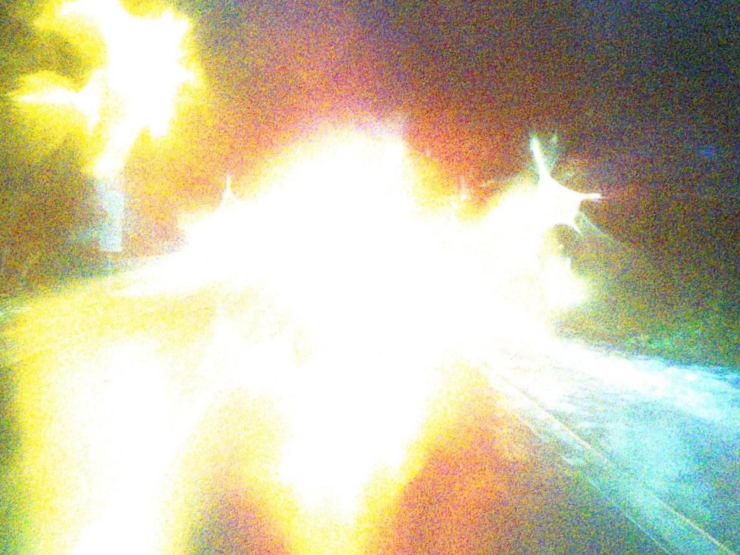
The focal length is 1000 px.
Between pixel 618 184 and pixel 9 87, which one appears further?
pixel 618 184

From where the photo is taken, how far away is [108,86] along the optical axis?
2717 centimetres

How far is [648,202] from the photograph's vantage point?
25779 mm

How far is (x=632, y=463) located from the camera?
23.6ft

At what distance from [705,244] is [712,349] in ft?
20.2

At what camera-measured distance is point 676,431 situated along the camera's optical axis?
8206mm

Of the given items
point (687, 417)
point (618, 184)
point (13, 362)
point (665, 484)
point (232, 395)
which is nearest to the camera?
point (665, 484)

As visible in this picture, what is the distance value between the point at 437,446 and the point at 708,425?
97.0 inches

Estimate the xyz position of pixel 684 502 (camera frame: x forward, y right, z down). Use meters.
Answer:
(6.10, 1.90, 1.29)

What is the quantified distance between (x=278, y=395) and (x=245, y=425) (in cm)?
155

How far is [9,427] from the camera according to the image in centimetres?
871

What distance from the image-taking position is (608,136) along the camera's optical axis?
25617 millimetres

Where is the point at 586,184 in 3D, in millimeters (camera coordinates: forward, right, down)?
(25920, 5616, -2289)

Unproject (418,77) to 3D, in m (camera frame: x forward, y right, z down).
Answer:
(51.77, 2.53, -9.94)

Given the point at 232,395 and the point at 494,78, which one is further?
the point at 494,78

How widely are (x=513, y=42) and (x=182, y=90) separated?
85.4 feet

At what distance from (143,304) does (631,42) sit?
14.0m

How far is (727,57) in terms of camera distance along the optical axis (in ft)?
63.8

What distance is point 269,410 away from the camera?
957cm

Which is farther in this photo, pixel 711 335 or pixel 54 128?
pixel 54 128

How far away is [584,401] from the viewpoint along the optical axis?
996 cm

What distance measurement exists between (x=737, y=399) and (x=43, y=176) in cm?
3523

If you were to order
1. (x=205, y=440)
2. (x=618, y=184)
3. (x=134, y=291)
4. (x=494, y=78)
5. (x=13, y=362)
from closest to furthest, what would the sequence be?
(x=205, y=440), (x=13, y=362), (x=618, y=184), (x=134, y=291), (x=494, y=78)
